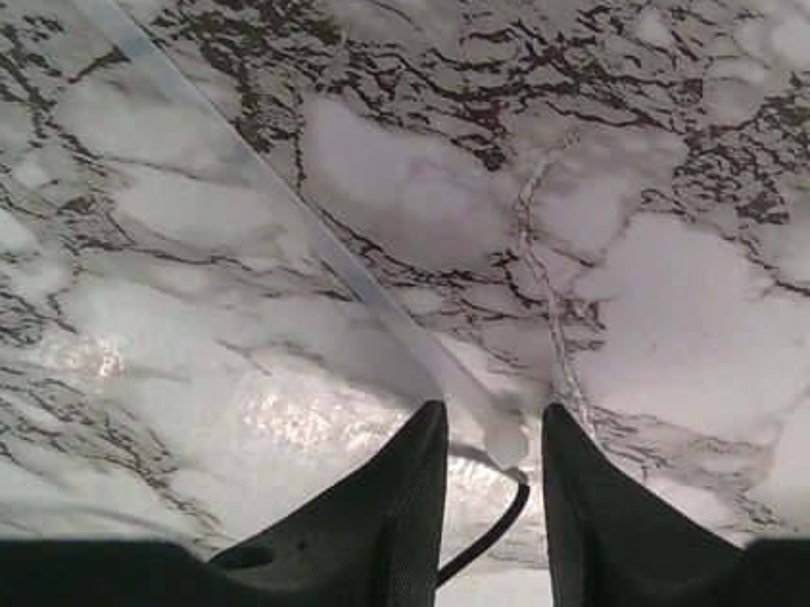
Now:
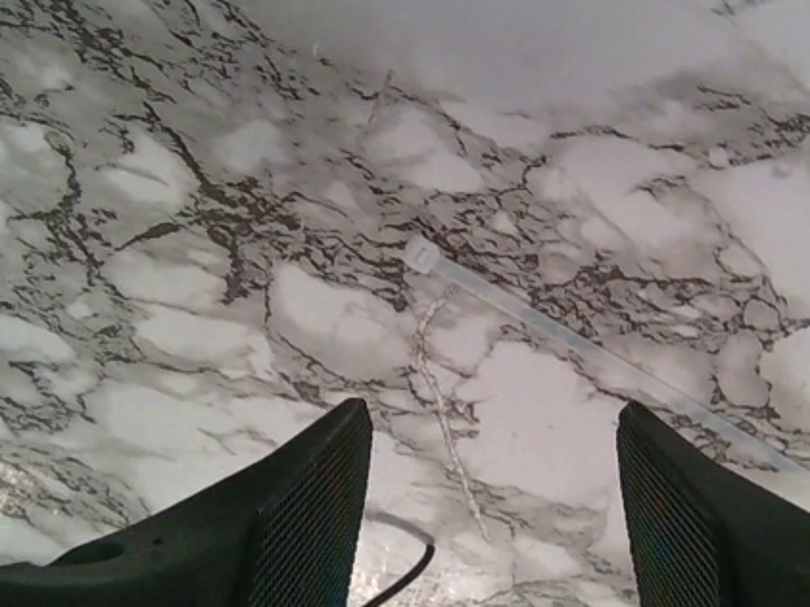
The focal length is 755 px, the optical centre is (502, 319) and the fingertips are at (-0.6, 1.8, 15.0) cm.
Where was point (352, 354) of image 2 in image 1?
[424, 234]
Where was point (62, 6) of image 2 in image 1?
out of view
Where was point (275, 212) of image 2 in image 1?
[301, 16]
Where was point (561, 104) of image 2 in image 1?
out of view
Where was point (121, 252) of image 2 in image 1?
[78, 85]
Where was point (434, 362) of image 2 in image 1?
[543, 244]
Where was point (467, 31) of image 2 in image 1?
out of view
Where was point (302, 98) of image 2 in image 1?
out of view
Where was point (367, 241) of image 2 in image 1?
[443, 61]
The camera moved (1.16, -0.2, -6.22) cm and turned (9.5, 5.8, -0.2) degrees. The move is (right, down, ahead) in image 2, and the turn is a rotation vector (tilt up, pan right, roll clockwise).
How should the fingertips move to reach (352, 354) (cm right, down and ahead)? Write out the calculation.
In image 1: (424, 234)
Lens distortion: small
With the camera's turn undone = (424, 234) rotated by (-9.5, -5.8, 0.2) degrees = (346, 359)
Disparity in x = 346 - 352 = -6 px, too small to triangulate
Depth ≈ 19.6 cm
Right of the camera = (x - centre x) * depth / focal length = (352 - 502) * 19.6 / 755 = -3.9 cm
Down from the camera = (y - centre y) * depth / focal length = (354 - 319) * 19.6 / 755 = 0.9 cm
From the fingertips = (right, down, depth) - fingertips = (-3.9, 0.9, 19.6) - (-0.6, 1.8, 15.0) = (-3.3, -0.9, 4.6) cm
Between the fingers? no
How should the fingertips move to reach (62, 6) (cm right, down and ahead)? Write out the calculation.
In image 1: out of view, so can't triangulate
Depth ≈ 16.0 cm
Right of the camera ≈ -9.5 cm
Down from the camera ≈ -6.7 cm
From the fingertips = (right, down, depth) - fingertips = (-9.5, -6.7, 16.0) - (-0.6, 1.8, 15.0) = (-8.9, -8.5, 1.0) cm
Between the fingers? no
